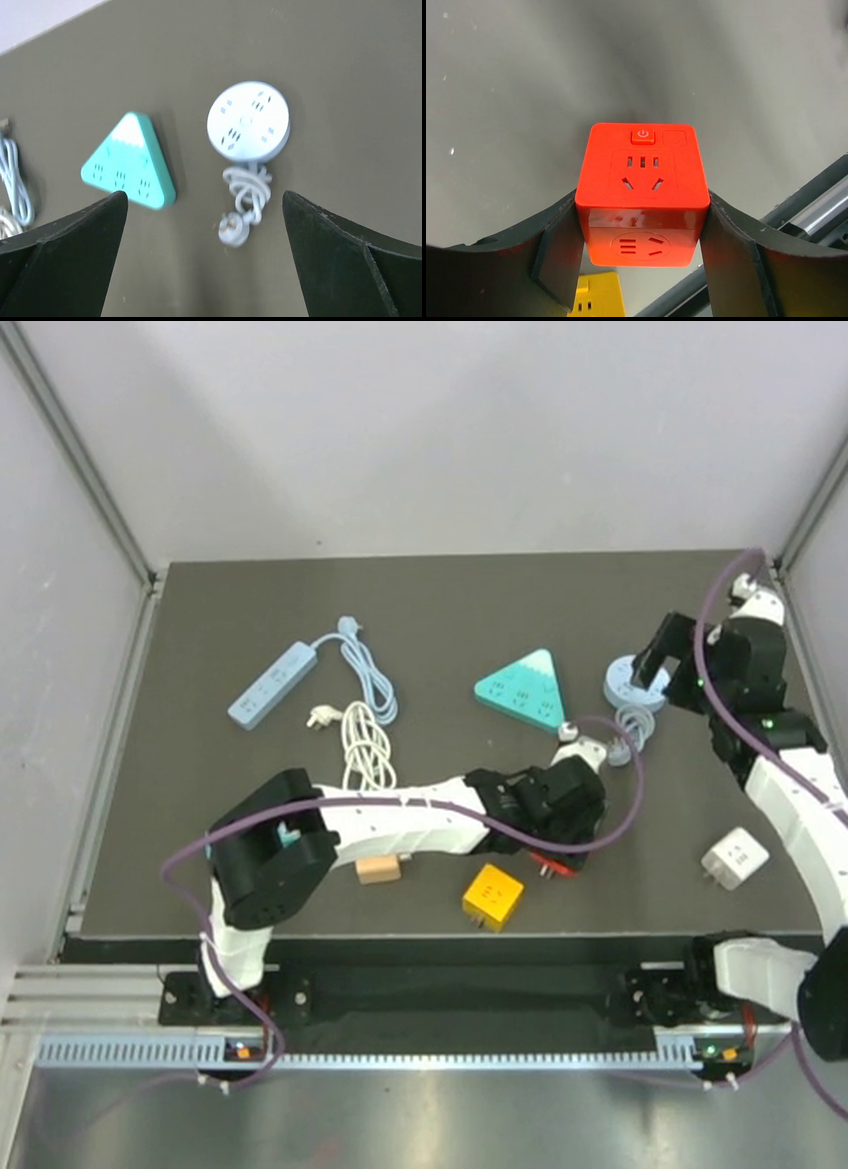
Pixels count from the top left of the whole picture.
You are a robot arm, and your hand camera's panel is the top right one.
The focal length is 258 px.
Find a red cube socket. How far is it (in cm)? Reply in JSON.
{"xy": [641, 172], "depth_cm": 11.9}
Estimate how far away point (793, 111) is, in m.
0.206
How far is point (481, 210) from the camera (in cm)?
17.7
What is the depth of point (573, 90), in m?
0.170
